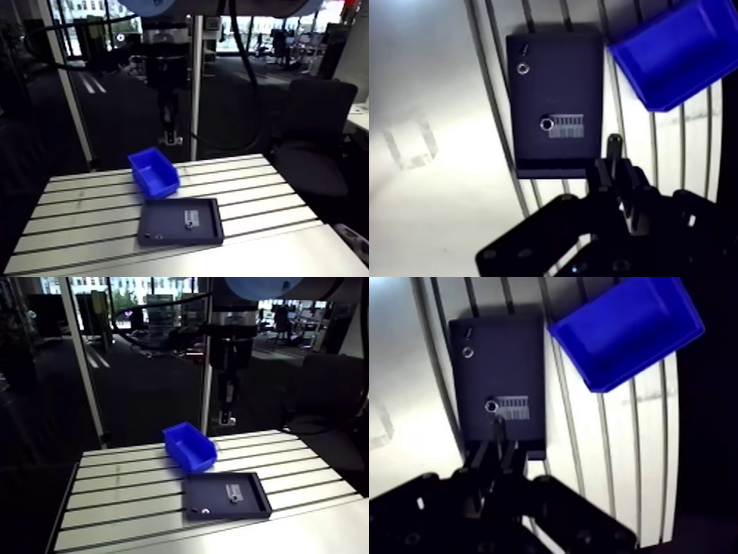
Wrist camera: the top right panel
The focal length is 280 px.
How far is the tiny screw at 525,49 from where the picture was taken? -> Roughly 365 millimeters.
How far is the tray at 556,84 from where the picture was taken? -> Roughly 389 millimeters.
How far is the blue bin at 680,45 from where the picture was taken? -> Roughly 363 millimeters.
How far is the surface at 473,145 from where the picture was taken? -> Roughly 424 millimeters.
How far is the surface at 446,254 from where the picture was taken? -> Roughly 516 millimeters.
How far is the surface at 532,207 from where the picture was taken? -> Roughly 479 millimeters.
